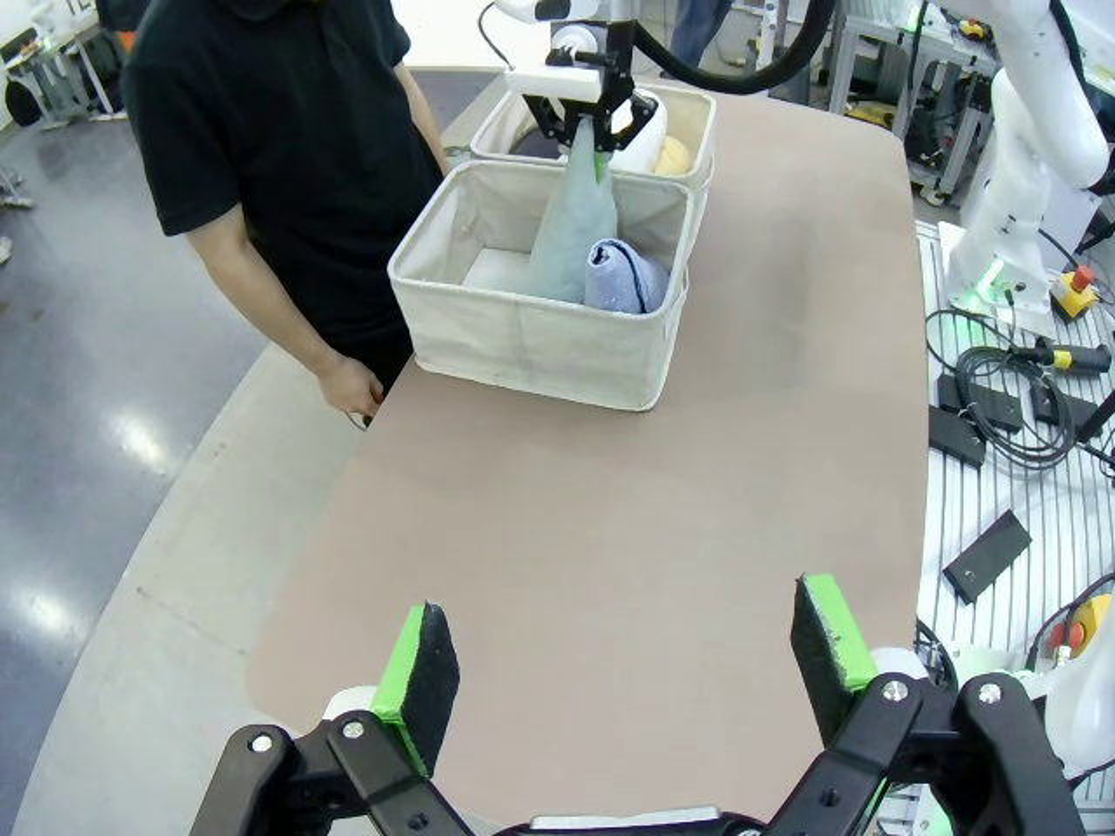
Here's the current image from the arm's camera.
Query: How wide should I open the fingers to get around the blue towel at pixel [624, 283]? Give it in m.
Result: 0.057
